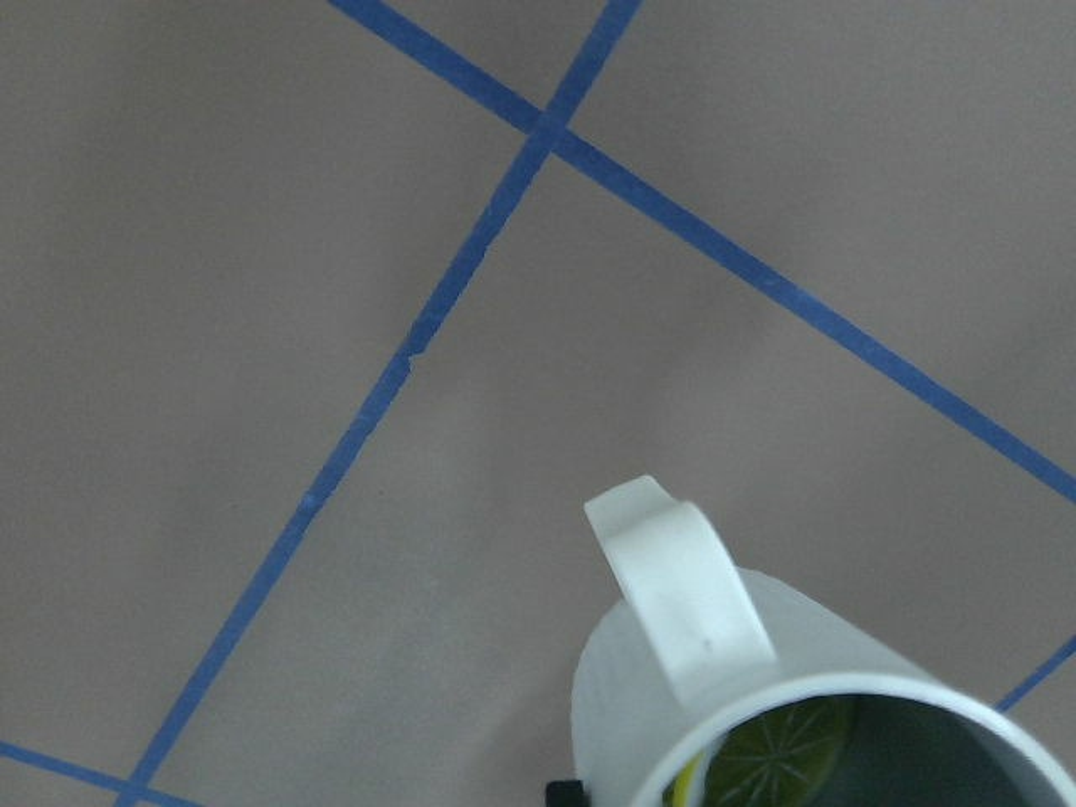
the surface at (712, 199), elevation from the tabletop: 0 cm
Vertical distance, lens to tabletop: 30 cm
